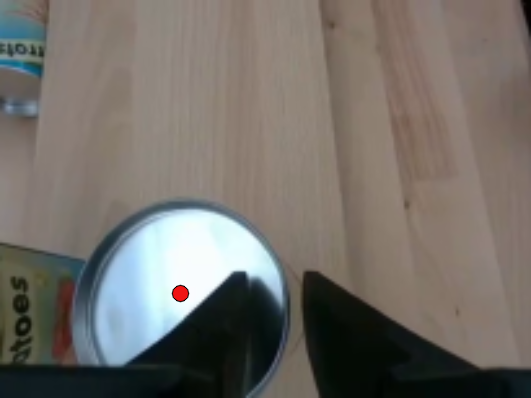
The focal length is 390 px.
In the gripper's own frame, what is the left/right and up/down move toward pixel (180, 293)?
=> Left 1.1 inches / down 0.4 inches.
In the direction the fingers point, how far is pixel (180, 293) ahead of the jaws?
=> 0.5 inches.
